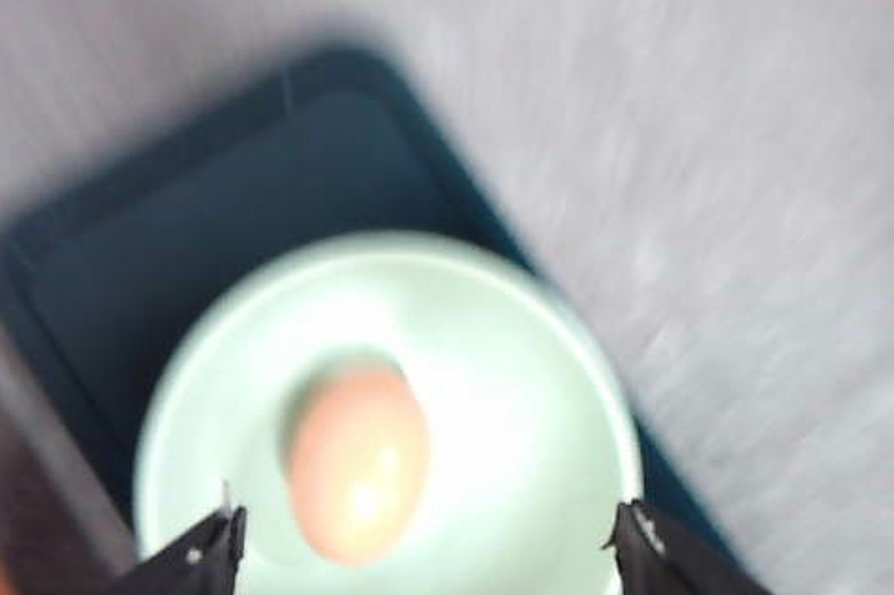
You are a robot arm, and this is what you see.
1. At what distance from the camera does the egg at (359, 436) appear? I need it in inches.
Roughly 10.5 in from the viewpoint.
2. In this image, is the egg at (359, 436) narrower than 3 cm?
no
